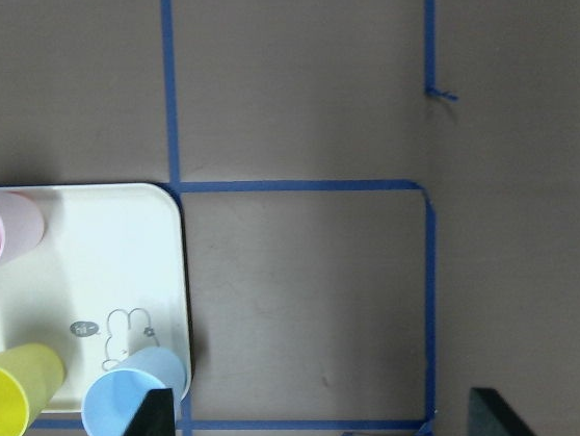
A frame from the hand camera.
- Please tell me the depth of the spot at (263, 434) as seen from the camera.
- About 47 cm.
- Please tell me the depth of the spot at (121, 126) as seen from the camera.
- About 44 cm.
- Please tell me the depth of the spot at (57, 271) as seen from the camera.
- About 45 cm.
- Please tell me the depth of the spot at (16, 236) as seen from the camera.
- About 40 cm.
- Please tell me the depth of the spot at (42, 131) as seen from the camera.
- About 44 cm.
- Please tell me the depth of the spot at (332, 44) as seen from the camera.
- About 43 cm.
